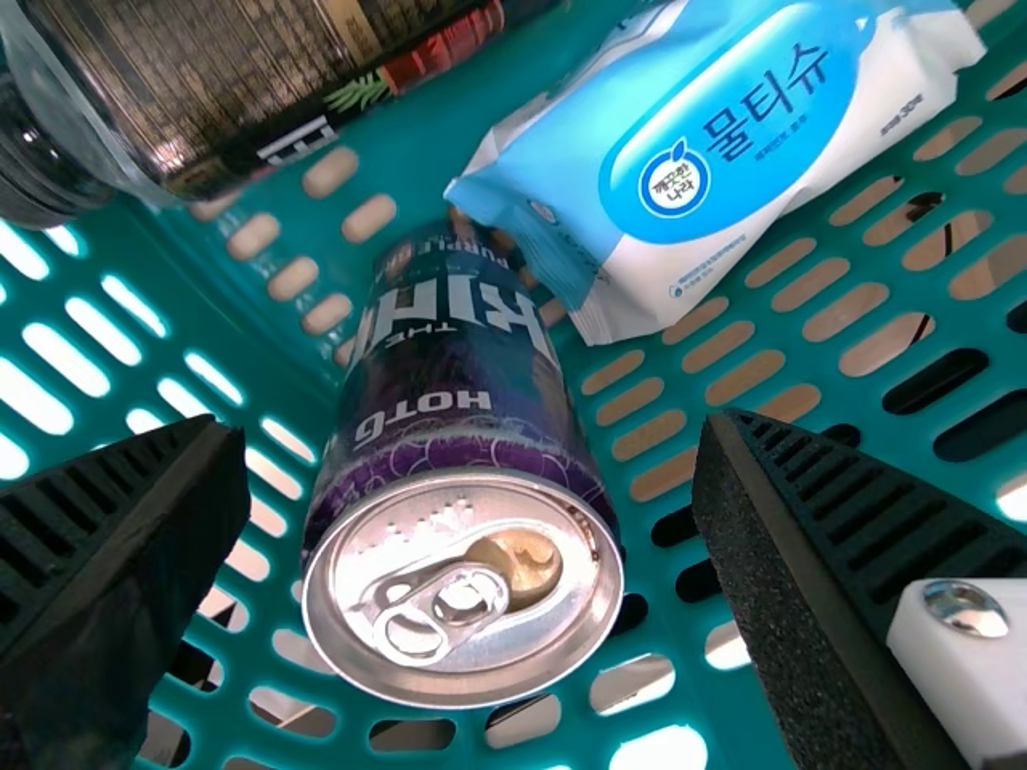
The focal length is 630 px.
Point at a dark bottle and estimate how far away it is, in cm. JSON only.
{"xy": [169, 103], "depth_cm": 14.3}
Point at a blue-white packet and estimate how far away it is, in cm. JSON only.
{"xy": [718, 113], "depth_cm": 16.8}
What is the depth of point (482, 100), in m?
0.210
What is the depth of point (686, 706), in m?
0.134
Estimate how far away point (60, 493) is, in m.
0.087
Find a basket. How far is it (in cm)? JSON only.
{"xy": [145, 316], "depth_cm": 20.2}
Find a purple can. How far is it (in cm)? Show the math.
Location: (461, 560)
Opposite edges: (306, 523), (578, 424)
Size in pixels = sqrt((578 - 306)^2 + (523 - 424)^2) = 289 px
Real size: about 5.1 cm
Distance = focal length * real size / size in pixels = 630 * 5.1 / 289 = 11.1 cm
